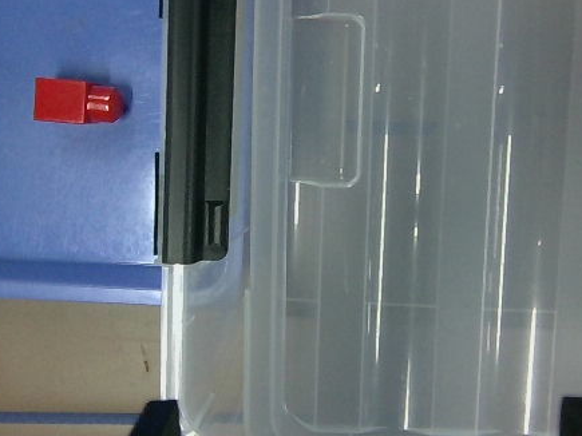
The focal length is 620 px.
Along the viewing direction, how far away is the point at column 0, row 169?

0.490 metres.

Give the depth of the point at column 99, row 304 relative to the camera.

0.503 metres.

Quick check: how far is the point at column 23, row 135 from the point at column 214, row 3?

0.253 metres.

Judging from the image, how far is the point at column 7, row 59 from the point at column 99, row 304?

0.201 metres.

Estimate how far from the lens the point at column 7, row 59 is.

0.477 metres.

